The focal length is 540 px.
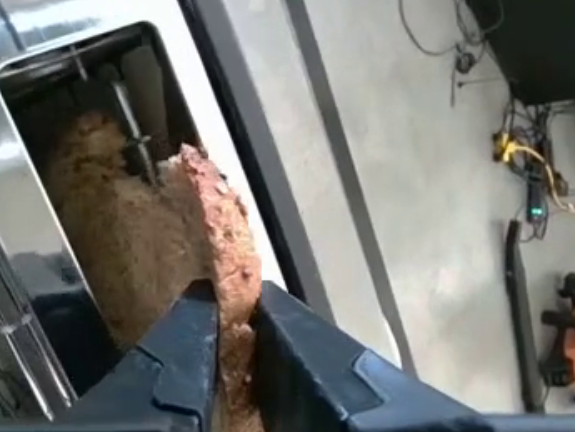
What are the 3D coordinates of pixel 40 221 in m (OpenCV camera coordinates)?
(-0.045, 0.001, 0.093)

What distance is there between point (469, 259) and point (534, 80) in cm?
77.7

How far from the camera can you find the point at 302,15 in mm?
1656

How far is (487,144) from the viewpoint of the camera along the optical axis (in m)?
2.39

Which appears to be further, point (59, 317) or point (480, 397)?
point (480, 397)

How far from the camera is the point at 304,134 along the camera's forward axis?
1.66m

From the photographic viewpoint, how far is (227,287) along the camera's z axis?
10.2 centimetres

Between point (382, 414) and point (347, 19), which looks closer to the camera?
point (382, 414)

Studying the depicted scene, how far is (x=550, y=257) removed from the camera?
277.4cm

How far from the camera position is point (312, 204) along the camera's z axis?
1.69 m

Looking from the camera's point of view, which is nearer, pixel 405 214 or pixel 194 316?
pixel 194 316

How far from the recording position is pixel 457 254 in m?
2.25

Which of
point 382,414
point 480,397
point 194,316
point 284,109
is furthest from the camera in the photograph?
point 480,397

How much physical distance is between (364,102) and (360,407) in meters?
1.84

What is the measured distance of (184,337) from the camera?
0.08m

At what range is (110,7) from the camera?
0.332ft

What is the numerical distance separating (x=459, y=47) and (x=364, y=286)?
1034 mm

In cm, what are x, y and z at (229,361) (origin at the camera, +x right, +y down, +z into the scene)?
(-1.1, 2.6, 9.7)

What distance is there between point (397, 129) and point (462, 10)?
0.64 meters

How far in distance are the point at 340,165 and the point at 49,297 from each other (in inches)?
66.97

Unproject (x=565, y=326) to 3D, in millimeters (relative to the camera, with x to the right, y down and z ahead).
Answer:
(1255, 508, 2762)

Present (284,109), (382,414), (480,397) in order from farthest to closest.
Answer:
(480,397) → (284,109) → (382,414)

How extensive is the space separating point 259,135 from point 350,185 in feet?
5.55
